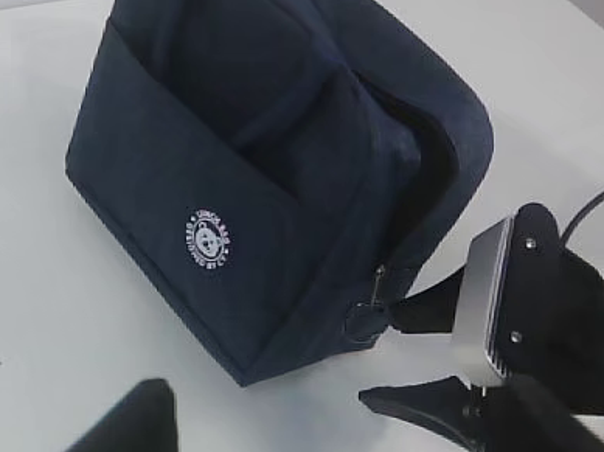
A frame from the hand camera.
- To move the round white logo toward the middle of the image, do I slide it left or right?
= right
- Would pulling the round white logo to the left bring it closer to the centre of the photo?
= no
